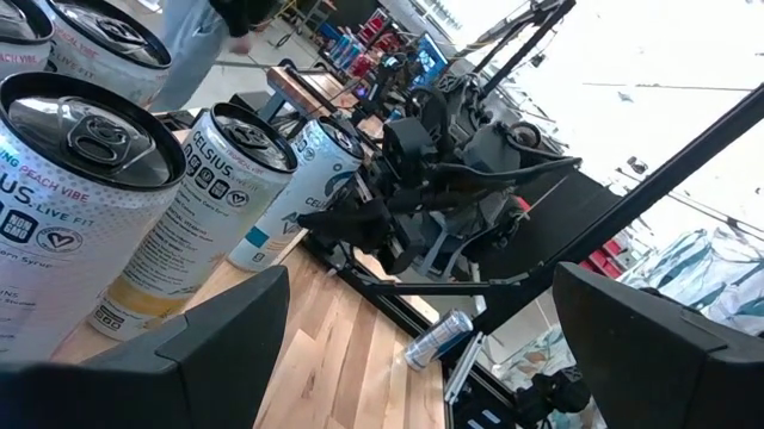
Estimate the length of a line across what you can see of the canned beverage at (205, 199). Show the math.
True span ≈ 16.4 cm
Opposite edges: (102, 332), (265, 123)
Apparent span = √((265 − 102)² + (332 − 123)²) = 265 px
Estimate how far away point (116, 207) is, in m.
0.12
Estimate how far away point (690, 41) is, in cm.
336.9
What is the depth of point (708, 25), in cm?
311.0
